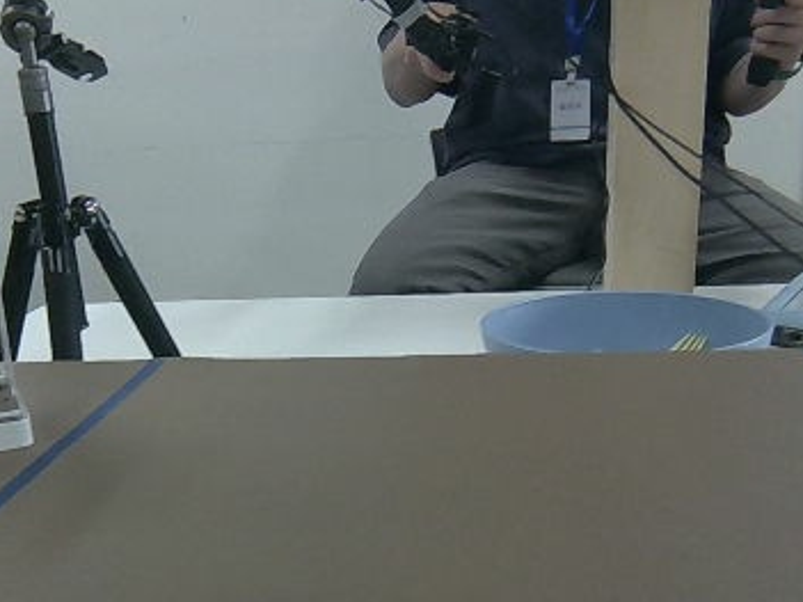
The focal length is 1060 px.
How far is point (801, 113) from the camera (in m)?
2.342
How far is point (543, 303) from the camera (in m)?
0.816
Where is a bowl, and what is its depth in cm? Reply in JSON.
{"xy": [577, 319], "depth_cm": 81.4}
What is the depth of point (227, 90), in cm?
243.3
